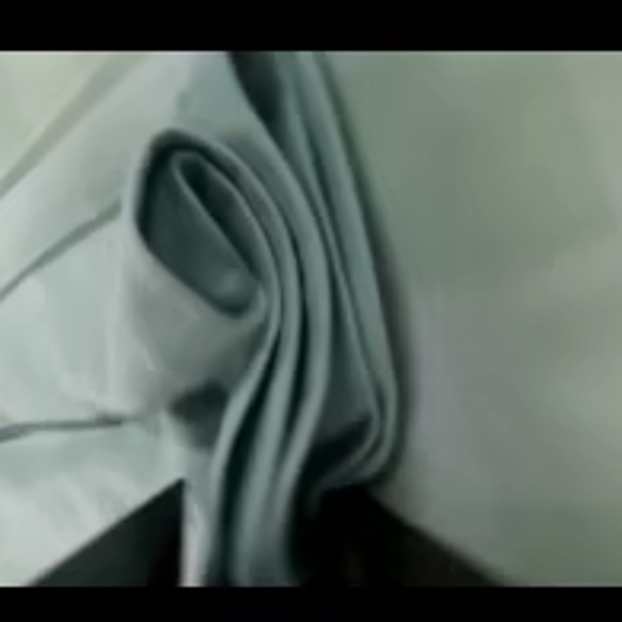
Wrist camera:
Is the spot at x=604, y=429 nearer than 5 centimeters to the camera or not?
Nope
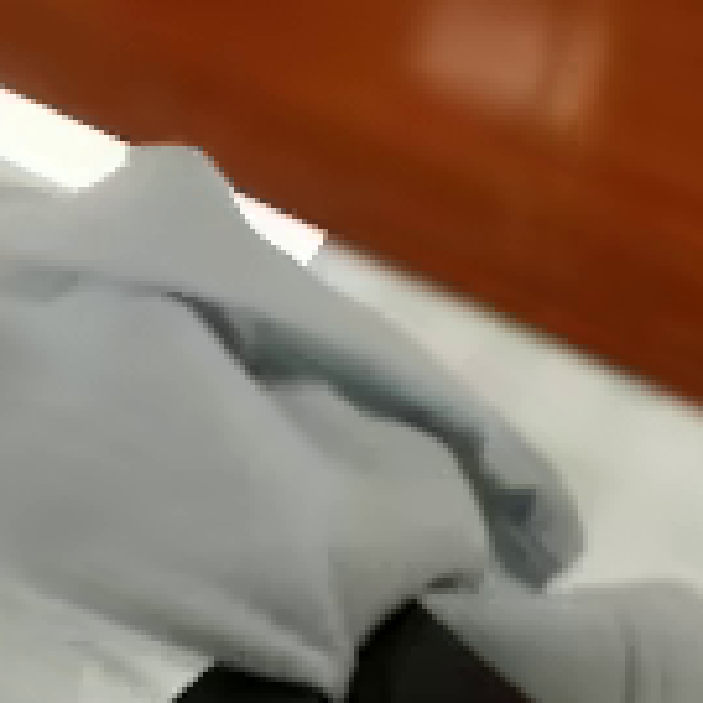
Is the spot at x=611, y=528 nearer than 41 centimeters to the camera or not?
Nope
